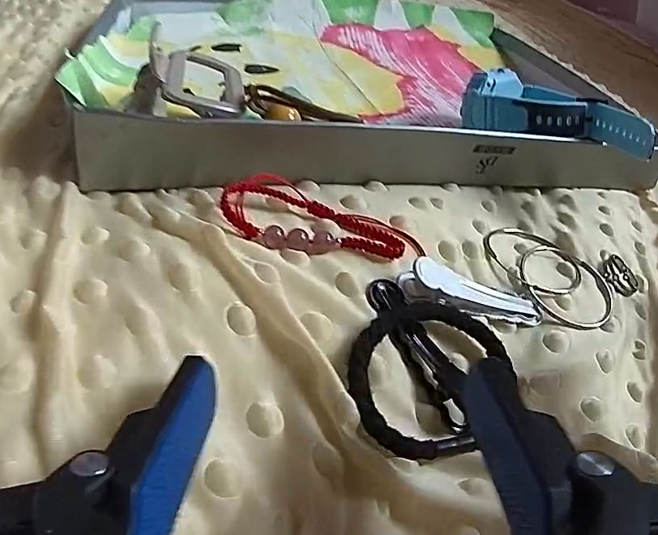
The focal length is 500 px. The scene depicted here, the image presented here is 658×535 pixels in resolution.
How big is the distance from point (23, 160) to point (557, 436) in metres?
0.215

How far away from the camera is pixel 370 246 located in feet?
0.574

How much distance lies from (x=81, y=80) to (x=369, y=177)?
0.129 meters

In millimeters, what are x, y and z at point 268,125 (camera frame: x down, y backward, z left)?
(-53, -180, 23)

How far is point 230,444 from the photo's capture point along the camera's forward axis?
0.123 meters

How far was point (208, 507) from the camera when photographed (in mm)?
112

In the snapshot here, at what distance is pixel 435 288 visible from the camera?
0.534 feet

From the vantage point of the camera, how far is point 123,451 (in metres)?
0.080

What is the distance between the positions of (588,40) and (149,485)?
44.35 inches

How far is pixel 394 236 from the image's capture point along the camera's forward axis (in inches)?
7.12

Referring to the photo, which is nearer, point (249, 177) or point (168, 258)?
point (168, 258)

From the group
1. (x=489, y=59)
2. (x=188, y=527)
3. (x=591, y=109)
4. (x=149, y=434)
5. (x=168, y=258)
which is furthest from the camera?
(x=489, y=59)

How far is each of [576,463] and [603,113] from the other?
0.698ft

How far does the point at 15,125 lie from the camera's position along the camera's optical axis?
0.199 m

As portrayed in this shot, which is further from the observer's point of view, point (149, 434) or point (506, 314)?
point (506, 314)

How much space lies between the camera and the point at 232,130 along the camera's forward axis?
0.582 feet

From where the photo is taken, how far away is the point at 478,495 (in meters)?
0.122

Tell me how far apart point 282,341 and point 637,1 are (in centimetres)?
137.7

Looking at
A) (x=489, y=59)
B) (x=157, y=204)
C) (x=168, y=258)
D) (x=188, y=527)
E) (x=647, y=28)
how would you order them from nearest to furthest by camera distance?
(x=188, y=527), (x=168, y=258), (x=157, y=204), (x=489, y=59), (x=647, y=28)

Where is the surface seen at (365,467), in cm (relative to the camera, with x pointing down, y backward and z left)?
(5.3, -12.6, -1.0)

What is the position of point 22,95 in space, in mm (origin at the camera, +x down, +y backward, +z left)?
(-90, -220, 166)

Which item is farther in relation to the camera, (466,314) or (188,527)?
(466,314)

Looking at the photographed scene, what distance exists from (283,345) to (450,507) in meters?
0.066
